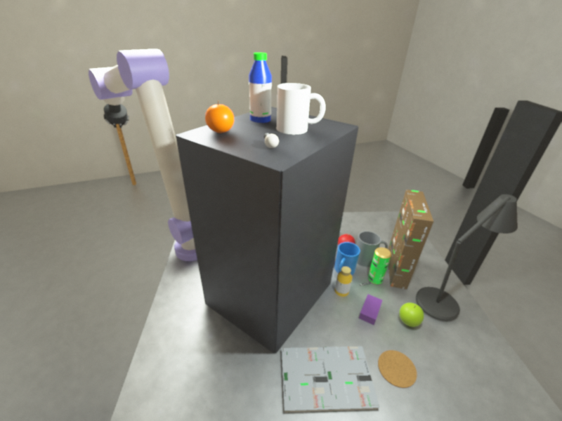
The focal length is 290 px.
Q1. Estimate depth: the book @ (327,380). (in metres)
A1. 0.753 metres

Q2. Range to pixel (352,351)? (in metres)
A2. 0.822 metres

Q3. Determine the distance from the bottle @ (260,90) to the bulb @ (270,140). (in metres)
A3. 0.189 metres

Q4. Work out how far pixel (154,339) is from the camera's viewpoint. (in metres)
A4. 0.848 metres

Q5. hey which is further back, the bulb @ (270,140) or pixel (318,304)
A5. pixel (318,304)

